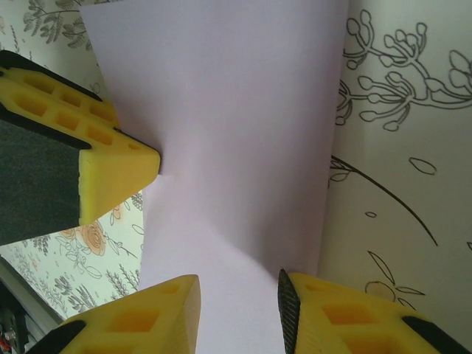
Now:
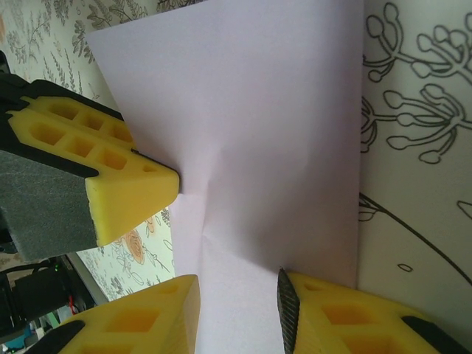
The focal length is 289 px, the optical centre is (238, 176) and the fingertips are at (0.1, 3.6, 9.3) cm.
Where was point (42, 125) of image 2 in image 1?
[23, 95]
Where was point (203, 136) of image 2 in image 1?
[186, 120]
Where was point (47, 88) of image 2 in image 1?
[16, 60]
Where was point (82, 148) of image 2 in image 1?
[68, 122]
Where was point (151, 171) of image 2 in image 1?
[137, 149]
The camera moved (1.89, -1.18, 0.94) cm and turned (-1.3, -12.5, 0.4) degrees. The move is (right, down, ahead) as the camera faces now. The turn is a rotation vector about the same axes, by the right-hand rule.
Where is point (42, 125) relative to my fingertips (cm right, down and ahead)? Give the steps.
Match in image 1: (23, 95)
Lens distortion: small
Without the rotation = (23, 95) rotated by (1.3, 12.5, -0.4) degrees = (107, 99)
Shift in x = 107 - 42 = 65 px
Pixels from centre = 107 - 238 = -131 px
Depth = (focal length × move right - pixels from centre × move ahead) / shift = (289 × 1.89 - (-131) × 0.94) / 65 = (546.21 - (-123.14)) / 65 = 669.35 / 65 = 10.3 cm
Right of the camera = (x - centre x) × depth / focal length = (42 - 238) × 10.3 / 289 = -7.0 cm
Down from the camera = (y - centre y) × depth / focal length = (125 - 176) × 10.3 / 289 = -1.8 cm
From the fingertips = (right, down, depth) - fingertips = (-7.0, -1.8, 10.3) - (0.1, 3.6, 9.3) = (-7.1, -5.4, 1.0) cm
Is that point where the fingertips would close? no
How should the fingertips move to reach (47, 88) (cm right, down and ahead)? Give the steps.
Match in image 1: (16, 60)
Lens distortion: small
Without the rotation = (16, 60) rotated by (1.3, 12.5, -0.4) degrees = (101, 69)
Shift in x = 101 - 47 = 54 px
Pixels from centre = 101 - 238 = -137 px
Depth = (focal length × move right - pixels from centre × move ahead) / shift = (289 × 1.89 - (-137) × 0.94) / 54 = (546.21 - (-128.78)) / 54 = 674.99 / 54 = 12.5 cm
Right of the camera ≈ -8.4 cm
Down from the camera ≈ -3.9 cm
From the fingertips = (right, down, depth) - fingertips = (-8.4, -3.9, 12.5) - (0.1, 3.6, 9.3) = (-8.5, -7.5, 3.2) cm
Is that point where the fingertips would close? no
